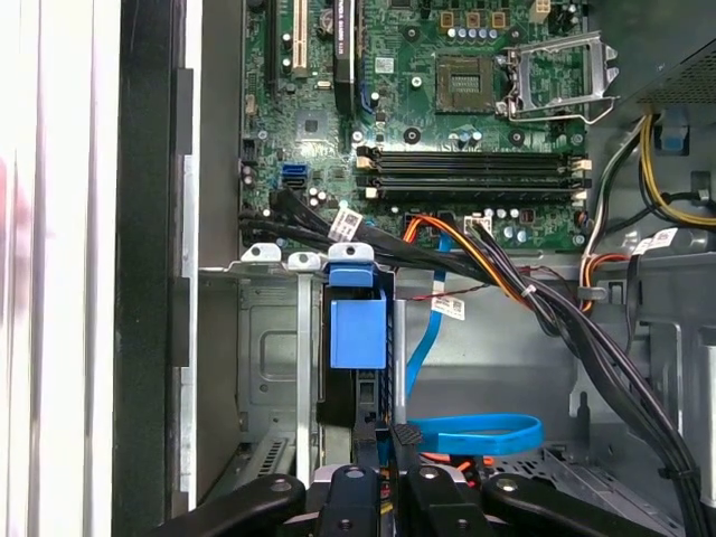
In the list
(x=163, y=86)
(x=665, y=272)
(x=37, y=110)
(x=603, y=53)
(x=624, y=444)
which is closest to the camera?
(x=163, y=86)

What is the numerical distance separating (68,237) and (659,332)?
401 millimetres

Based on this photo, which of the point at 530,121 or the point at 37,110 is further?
the point at 37,110

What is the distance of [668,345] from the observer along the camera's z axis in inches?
9.45

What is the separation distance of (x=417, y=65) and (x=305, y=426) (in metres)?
0.26

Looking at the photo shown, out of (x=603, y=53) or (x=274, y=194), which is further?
(x=603, y=53)

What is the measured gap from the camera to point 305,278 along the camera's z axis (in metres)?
0.17

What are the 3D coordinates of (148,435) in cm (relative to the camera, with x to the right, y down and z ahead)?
(-7.2, 5.5, 15.2)

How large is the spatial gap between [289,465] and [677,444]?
199 mm

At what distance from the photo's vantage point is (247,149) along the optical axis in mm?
309

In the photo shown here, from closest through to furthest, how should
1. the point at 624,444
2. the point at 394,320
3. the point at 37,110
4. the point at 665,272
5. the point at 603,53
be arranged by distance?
the point at 394,320, the point at 665,272, the point at 624,444, the point at 603,53, the point at 37,110

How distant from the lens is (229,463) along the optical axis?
0.28 metres

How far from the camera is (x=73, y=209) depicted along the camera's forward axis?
1.082 feet

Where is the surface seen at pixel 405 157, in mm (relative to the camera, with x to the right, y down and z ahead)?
(34, -82, 309)

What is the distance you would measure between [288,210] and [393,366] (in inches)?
4.97

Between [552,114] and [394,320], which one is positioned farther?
[552,114]

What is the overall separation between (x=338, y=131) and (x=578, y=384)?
230 millimetres

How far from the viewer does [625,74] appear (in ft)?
0.93

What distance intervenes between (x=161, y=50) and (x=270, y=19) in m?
0.18

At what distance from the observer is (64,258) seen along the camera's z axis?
329 millimetres

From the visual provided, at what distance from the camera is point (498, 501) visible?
10.4cm

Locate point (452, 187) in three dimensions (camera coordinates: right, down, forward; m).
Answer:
(0.065, -0.059, 0.297)

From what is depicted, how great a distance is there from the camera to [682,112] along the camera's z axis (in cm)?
30.4
